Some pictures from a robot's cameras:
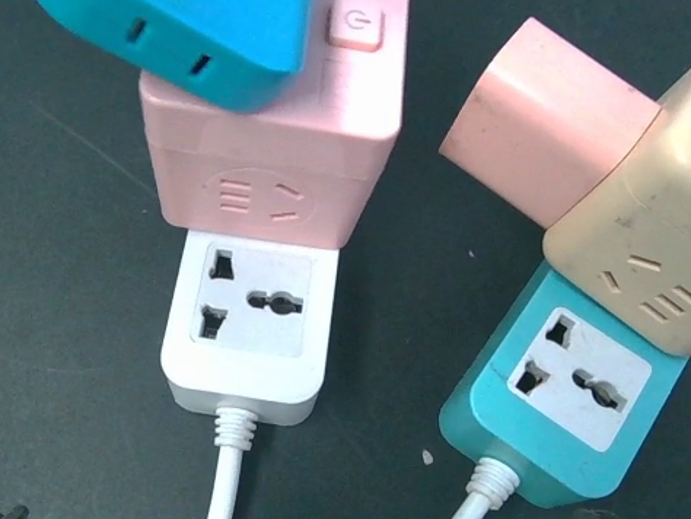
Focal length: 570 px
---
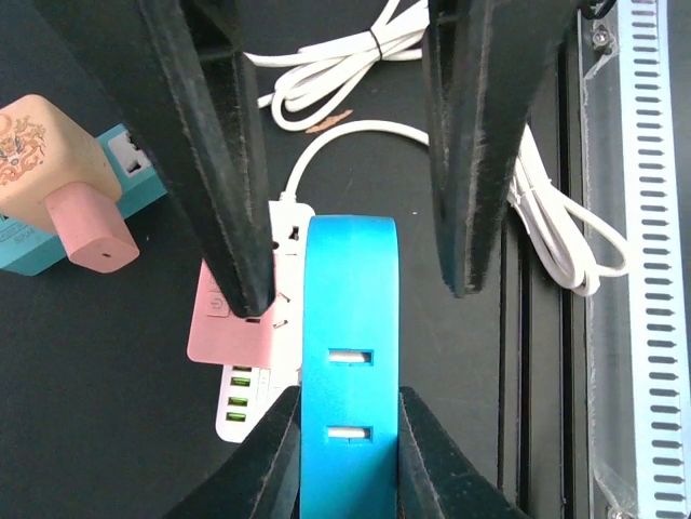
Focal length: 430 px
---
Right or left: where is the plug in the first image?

right

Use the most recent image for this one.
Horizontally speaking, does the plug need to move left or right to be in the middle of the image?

right

